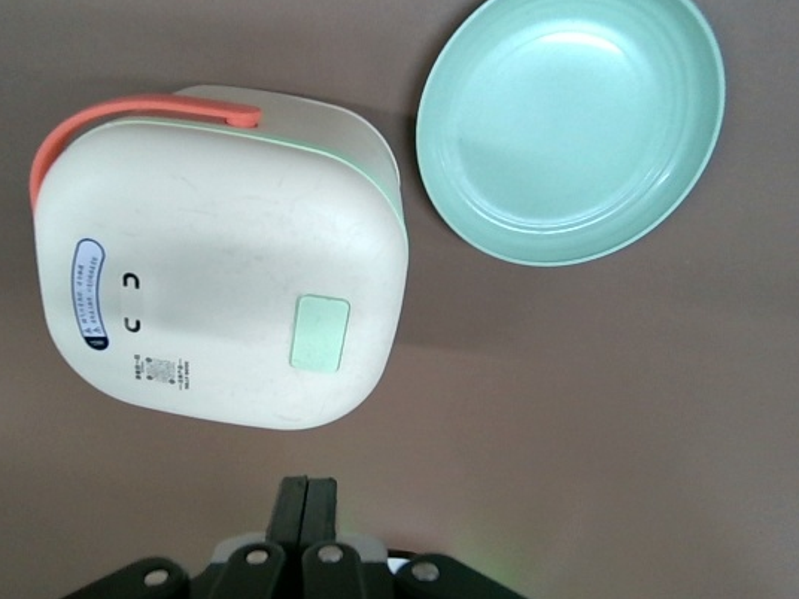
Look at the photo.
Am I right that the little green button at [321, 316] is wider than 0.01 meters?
yes

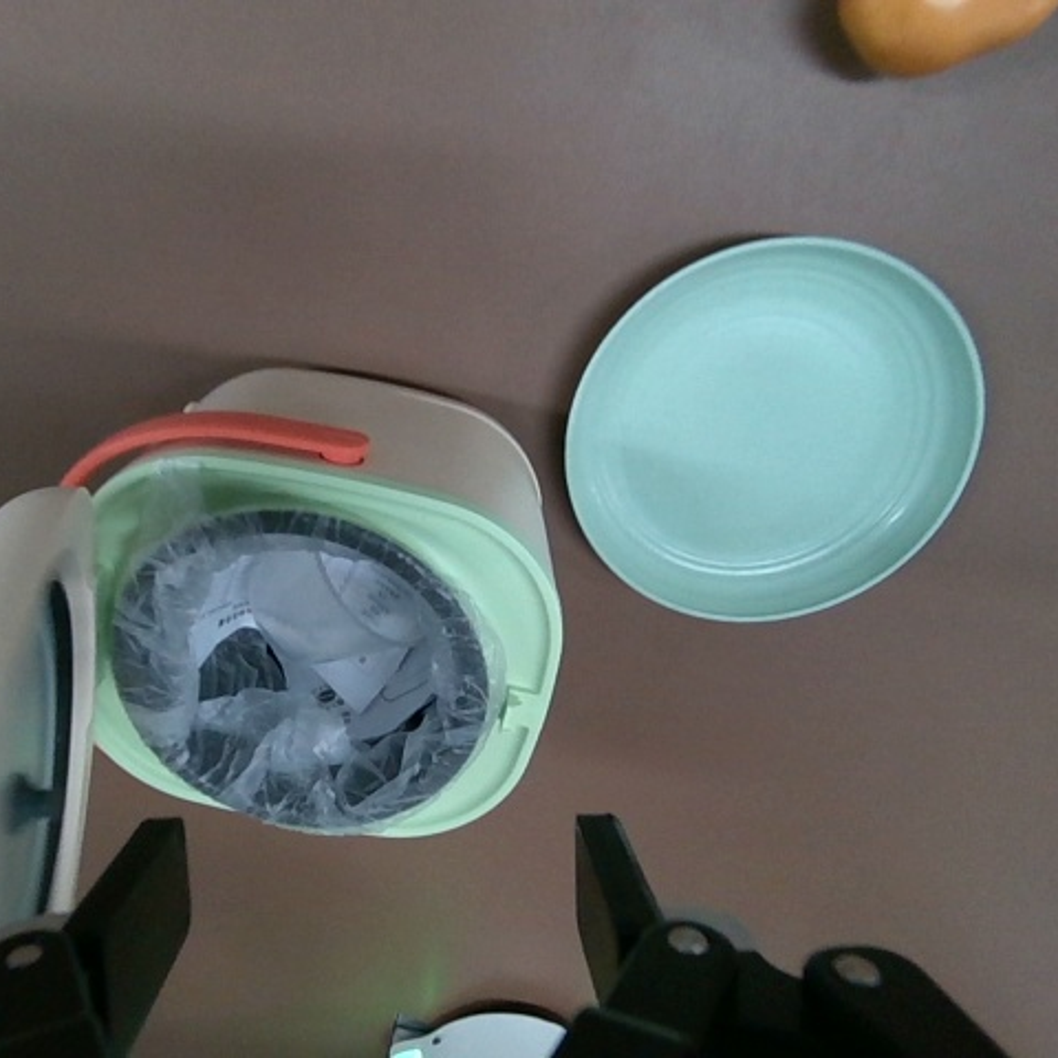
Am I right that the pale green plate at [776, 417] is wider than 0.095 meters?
yes

